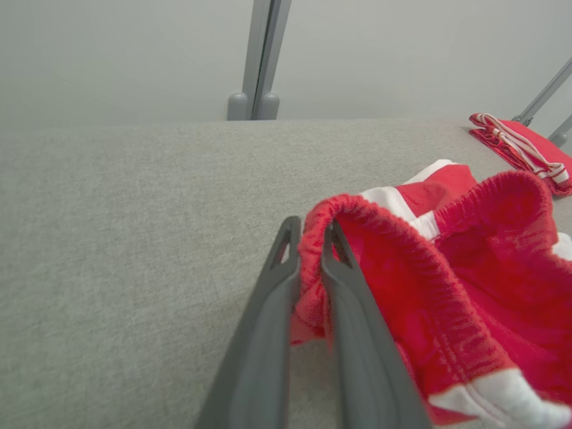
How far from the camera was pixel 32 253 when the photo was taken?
0.618 ft

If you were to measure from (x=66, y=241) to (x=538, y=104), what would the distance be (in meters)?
1.389

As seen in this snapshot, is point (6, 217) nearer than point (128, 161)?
Yes

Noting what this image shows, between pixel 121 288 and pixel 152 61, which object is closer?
pixel 121 288

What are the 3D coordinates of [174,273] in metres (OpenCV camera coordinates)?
(-0.069, 0.037, 0.192)

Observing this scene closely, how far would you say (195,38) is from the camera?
491 mm

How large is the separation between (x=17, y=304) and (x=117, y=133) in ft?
0.581

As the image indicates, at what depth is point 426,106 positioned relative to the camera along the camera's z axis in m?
0.818

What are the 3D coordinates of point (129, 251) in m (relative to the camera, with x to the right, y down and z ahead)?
(-0.100, 0.023, 0.199)

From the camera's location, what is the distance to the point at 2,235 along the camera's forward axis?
19.4 centimetres

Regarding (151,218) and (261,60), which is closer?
(151,218)

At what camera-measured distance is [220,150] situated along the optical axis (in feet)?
0.956

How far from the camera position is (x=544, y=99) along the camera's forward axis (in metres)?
0.939

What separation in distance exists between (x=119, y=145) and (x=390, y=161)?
0.909 ft

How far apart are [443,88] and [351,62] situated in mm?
341

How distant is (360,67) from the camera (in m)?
0.645

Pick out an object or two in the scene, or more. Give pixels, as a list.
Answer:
- waistband (314, 238)
- garment (473, 286)

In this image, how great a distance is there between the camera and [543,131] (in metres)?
0.977
